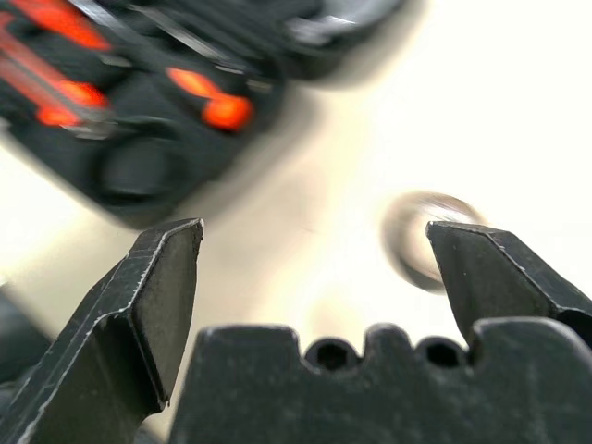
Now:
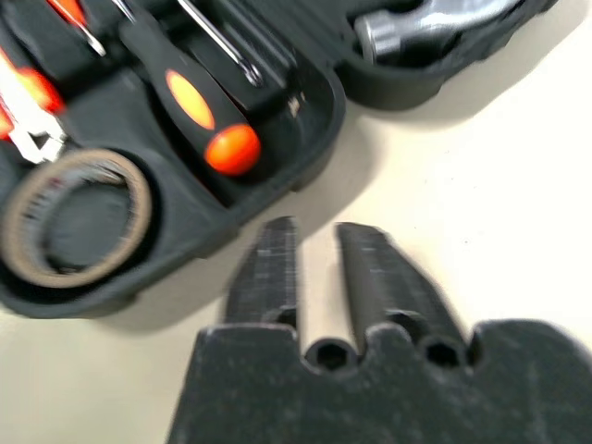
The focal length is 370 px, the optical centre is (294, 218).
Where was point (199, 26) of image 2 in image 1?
[179, 41]
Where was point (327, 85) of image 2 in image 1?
[277, 63]
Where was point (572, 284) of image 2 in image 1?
[442, 156]
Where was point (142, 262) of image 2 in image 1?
[181, 179]
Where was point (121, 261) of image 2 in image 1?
[168, 180]
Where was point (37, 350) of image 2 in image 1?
[112, 256]
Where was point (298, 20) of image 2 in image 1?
[249, 27]
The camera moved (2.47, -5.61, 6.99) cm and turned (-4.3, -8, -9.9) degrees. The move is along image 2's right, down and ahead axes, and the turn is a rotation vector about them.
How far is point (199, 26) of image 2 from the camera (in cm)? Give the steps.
Same point in image 1: (179, 41)
Lens distortion: small
Corrected for the turn = (179, 41) rotated by (4.3, 8, 9.9) degrees = (264, -2)
Parallax in x = 264 - 199 = 65 px
Pixels from centre = 264 - 294 = -30 px
Depth = (focal length · move right - pixels from centre · move ahead) / parallax = (370 · 2.47 - (-30) · 6.99) / 65 = (913.9 - (-209.7)) / 65 = 1123.6 / 65 = 17.3 cm
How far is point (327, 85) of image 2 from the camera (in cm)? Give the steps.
Same point in image 1: (277, 63)
Lens distortion: small
Corrected for the turn = (277, 63) rotated by (4.3, 8, 9.9) degrees = (360, 32)
Parallax in y = 32 - 85 = -53 px
Pixels from centre = 32 - 218 = -186 px
Depth = (focal length · move down - pixels from centre · move ahead) / parallax = (370 · (-5.61) - (-186) · 6.99) / (-53) = (-2075.7 - (-1300.14)) / (-53) = -775.56 / (-53) = 14.6 cm
